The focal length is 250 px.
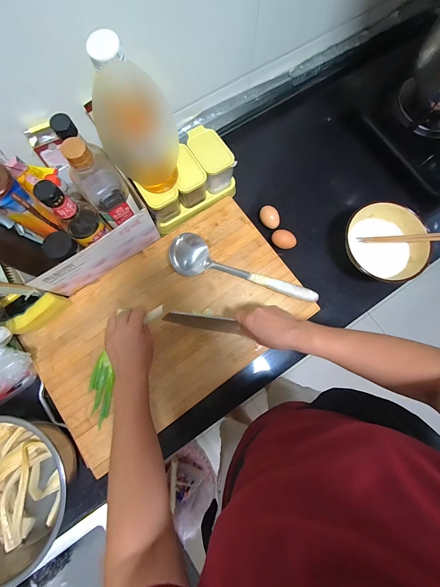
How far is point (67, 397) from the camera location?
49.0 centimetres

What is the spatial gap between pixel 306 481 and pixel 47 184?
18.30 inches

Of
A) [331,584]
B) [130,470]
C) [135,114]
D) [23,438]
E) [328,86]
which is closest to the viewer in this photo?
[331,584]

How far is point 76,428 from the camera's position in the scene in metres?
0.480

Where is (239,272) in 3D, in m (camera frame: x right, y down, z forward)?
(0.043, -0.047, 0.541)

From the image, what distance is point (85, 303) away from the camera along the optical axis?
54.2 cm

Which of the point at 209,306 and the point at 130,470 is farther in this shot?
the point at 209,306

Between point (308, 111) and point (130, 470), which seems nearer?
point (130, 470)

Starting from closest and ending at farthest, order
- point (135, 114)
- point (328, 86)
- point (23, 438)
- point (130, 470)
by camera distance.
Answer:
point (130, 470), point (135, 114), point (23, 438), point (328, 86)

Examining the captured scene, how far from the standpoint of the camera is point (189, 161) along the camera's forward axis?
515 mm

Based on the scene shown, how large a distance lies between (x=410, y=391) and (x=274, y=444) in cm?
19.6

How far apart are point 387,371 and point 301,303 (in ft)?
0.781

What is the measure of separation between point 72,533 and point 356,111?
112.3 cm

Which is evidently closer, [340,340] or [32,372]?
[340,340]

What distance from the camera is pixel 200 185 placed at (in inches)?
20.18

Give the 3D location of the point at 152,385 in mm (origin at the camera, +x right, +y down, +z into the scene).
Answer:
(-134, 184, 494)

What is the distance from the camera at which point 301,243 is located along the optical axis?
585 millimetres

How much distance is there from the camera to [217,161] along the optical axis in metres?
0.514

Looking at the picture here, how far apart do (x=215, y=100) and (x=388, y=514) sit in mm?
741

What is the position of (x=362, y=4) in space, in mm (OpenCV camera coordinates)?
(336, -681, 583)

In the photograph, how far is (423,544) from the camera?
0.165 m

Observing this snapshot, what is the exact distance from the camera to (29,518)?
0.437 meters

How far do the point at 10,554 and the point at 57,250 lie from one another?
1.693 feet
